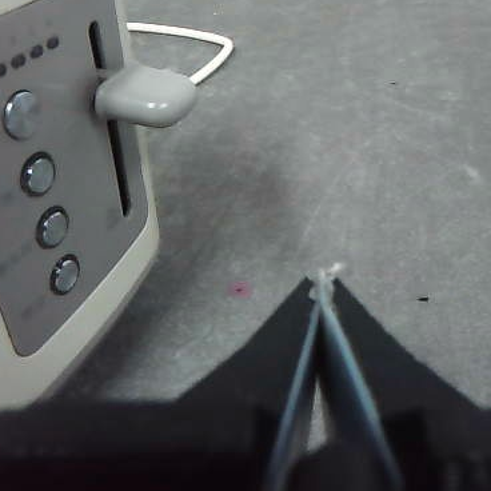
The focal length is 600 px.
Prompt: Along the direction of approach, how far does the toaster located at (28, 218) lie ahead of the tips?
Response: 0.052 m along the approach axis.

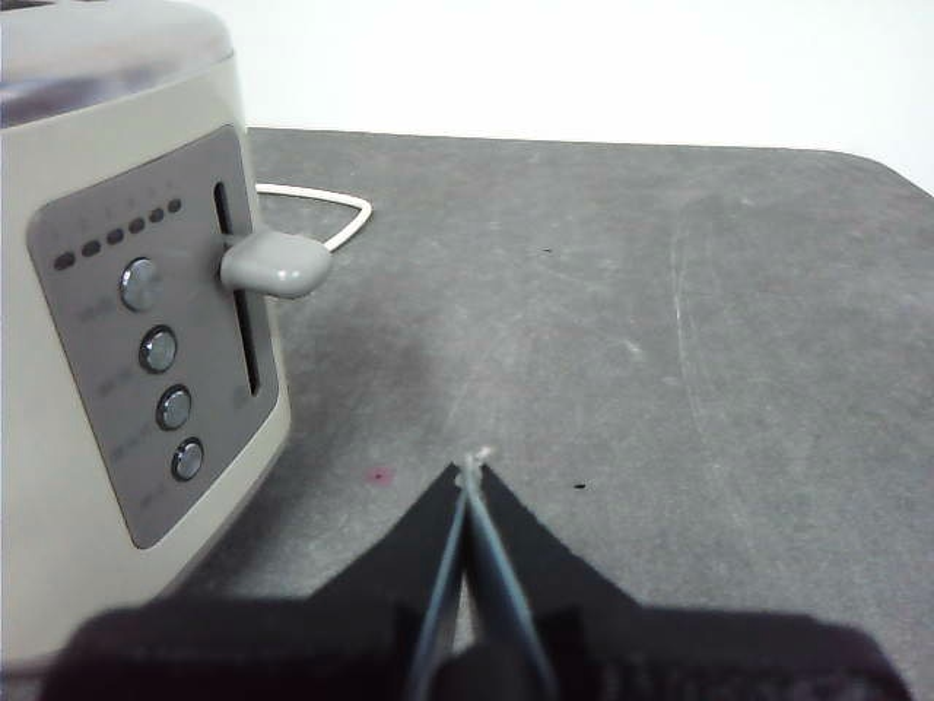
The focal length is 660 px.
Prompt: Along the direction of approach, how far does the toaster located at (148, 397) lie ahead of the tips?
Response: 0.052 m along the approach axis.

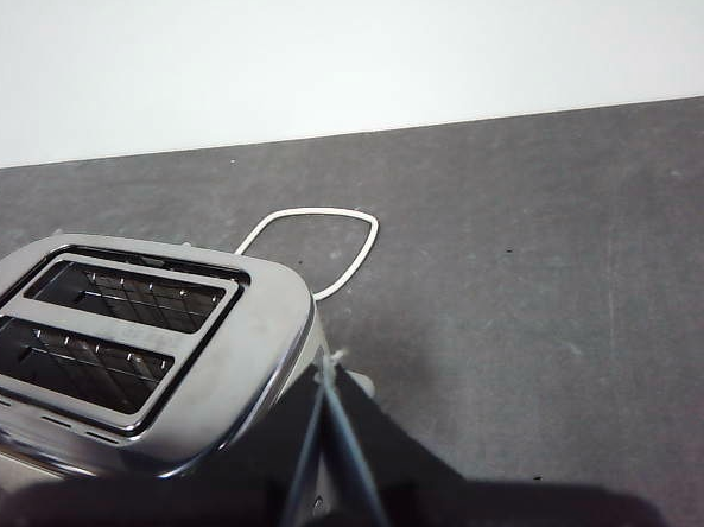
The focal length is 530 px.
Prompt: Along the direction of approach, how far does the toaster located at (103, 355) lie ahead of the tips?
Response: 0.163 m along the approach axis.

